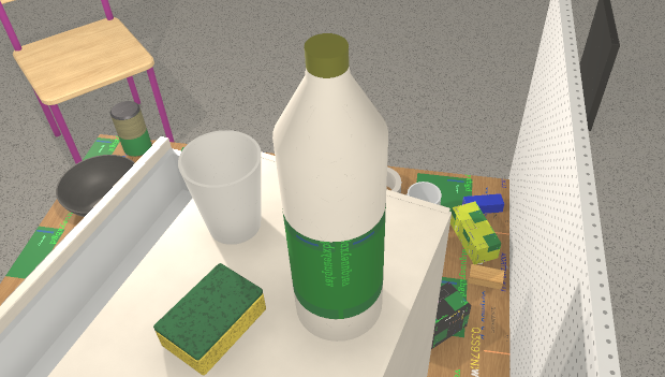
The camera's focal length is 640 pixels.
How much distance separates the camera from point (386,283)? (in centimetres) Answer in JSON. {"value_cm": 67.0}
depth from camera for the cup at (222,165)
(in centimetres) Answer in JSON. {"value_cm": 71.1}
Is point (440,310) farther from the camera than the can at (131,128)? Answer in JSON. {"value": false}
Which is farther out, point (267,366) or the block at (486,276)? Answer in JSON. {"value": "block at (486,276)"}
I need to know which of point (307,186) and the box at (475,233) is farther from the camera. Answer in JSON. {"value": "box at (475,233)"}
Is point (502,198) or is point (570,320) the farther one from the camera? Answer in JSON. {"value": "point (502,198)"}
